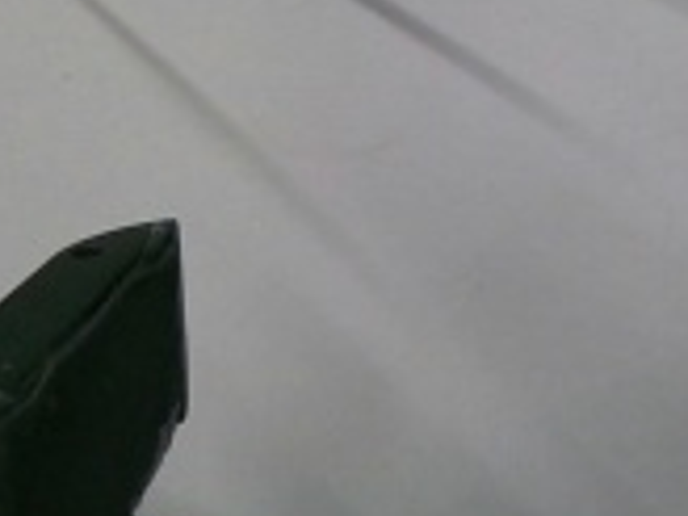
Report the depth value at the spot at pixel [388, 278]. 158mm
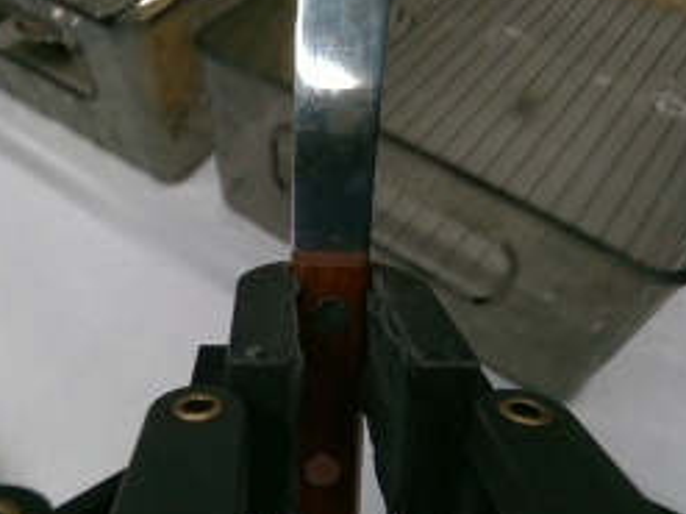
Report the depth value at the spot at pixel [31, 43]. 246mm
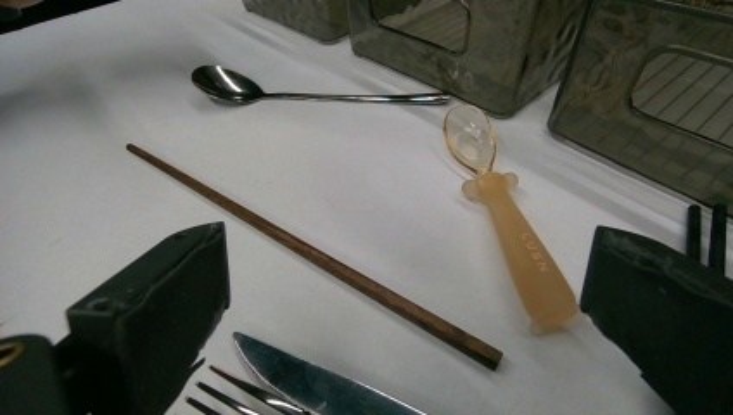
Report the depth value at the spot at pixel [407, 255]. 170mm
